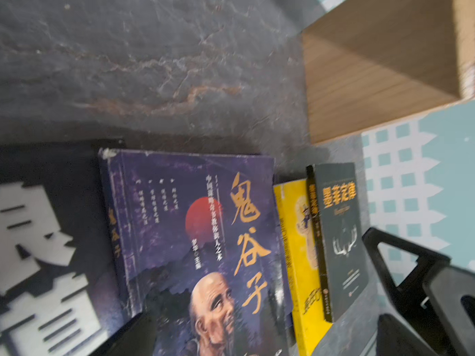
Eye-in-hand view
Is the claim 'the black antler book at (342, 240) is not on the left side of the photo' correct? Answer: Yes.
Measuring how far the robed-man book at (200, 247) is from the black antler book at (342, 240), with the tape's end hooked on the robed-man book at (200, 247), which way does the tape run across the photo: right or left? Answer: Right.
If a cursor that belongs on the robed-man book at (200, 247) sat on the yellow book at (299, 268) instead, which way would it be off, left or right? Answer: Right.
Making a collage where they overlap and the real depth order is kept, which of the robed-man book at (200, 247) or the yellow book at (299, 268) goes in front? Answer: The robed-man book.
